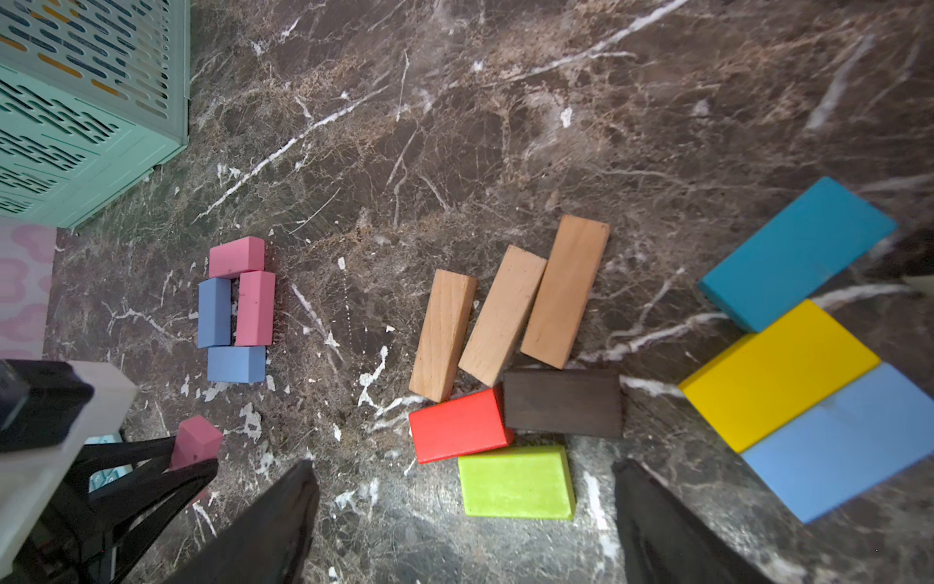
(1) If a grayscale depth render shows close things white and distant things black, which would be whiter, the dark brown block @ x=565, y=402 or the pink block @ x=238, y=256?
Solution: the dark brown block
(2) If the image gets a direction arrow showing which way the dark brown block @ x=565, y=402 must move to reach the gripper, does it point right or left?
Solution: left
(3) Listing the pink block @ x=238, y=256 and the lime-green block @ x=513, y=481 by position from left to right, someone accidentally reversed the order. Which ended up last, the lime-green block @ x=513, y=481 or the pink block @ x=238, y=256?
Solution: the pink block
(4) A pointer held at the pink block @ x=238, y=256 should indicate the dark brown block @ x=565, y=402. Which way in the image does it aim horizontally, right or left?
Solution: right
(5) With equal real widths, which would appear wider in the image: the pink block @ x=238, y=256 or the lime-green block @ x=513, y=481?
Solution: the lime-green block
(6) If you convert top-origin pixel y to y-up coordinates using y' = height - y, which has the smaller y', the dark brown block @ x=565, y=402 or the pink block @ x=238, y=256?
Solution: the dark brown block
